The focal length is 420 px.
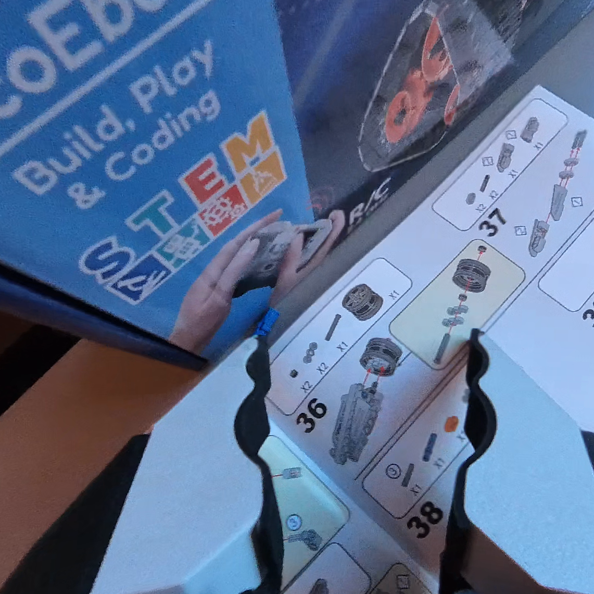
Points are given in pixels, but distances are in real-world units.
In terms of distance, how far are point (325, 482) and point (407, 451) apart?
3.1cm

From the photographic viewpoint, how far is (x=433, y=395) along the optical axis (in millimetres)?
138

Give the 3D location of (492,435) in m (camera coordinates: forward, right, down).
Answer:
(0.079, 0.042, 0.030)

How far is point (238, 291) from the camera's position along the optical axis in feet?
0.428

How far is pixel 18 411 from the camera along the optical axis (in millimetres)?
179

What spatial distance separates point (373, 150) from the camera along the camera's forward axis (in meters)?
0.132

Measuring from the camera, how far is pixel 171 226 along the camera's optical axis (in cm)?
9.2

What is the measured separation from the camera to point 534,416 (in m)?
0.083

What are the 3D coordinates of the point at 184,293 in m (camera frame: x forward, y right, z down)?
(0.110, -0.026, 0.001)

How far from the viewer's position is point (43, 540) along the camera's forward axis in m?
0.072

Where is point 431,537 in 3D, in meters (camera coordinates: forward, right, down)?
(0.120, 0.044, 0.079)

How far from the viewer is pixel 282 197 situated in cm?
11.2

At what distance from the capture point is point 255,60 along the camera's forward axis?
0.079 m
